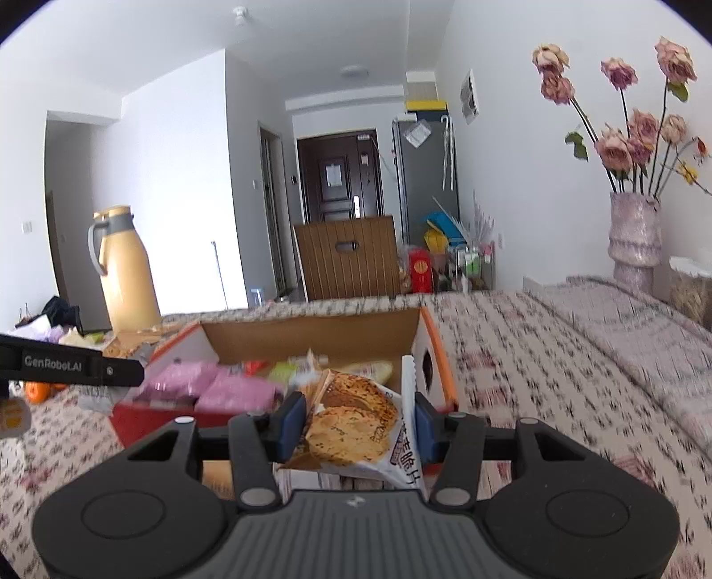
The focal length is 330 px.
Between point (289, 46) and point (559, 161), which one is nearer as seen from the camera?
point (559, 161)

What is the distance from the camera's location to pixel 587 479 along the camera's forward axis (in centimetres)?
5.2

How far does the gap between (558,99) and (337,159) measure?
4.448m

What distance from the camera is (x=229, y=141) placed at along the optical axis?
2460 millimetres

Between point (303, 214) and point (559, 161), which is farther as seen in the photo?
point (303, 214)

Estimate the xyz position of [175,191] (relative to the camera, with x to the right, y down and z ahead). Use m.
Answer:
(-1.680, -1.210, 2.568)

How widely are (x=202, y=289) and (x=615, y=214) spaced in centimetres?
309.1

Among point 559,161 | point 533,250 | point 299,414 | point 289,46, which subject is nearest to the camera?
point 299,414

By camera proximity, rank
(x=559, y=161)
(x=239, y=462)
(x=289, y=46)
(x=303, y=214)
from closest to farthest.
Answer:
1. (x=239, y=462)
2. (x=559, y=161)
3. (x=289, y=46)
4. (x=303, y=214)

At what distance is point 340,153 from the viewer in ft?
14.276

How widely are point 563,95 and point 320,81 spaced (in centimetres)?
397.4

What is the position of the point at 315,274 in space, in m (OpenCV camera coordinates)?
(-0.158, -0.179, 1.244)

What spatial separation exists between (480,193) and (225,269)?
2212 mm

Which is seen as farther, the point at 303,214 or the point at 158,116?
the point at 303,214

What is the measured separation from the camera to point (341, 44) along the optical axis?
7.803ft

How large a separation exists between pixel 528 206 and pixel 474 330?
1.146 m

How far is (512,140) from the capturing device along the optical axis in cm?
133.1

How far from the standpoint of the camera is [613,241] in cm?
52.8

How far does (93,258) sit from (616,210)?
1128mm

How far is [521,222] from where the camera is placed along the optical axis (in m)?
1.437

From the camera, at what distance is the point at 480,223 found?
86.49 inches

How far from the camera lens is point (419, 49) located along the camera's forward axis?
237.1cm

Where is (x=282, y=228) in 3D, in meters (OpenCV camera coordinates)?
(-0.932, -1.168, 3.956)
